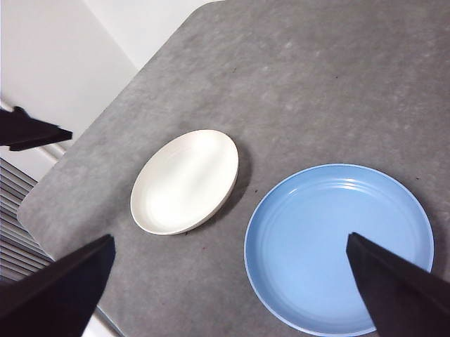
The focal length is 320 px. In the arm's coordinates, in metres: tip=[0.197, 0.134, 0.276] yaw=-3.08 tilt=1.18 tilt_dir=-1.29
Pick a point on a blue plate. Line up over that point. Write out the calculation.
Blue plate: at (337, 246)
Spot straight below the gripper: below the picture
Gap right in the picture ≈ 0.010 m
Gap up in the picture ≈ 0.121 m
Picture right, in the arm's axes = (cos(yaw), sin(yaw)) = (cos(-3.08), sin(-3.08)) = (-0.998, -0.062)
Picture up, in the arm's axes = (-sin(yaw), cos(yaw)) = (0.062, -0.998)
Move = gap right × picture right + gap up × picture up = 0.010 × (-0.998, -0.062) + 0.121 × (0.062, -0.998) = (-0.002, -0.121) m
Target = tip + move = (0.197, 0.134) + (-0.002, -0.121) = (0.195, 0.013) m
Distance to move = √((-0.002)² + (-0.121)²) = 0.121 m
Lined up to begin with (within 0.02 m)? 0.121 ≥ 0.02, so no
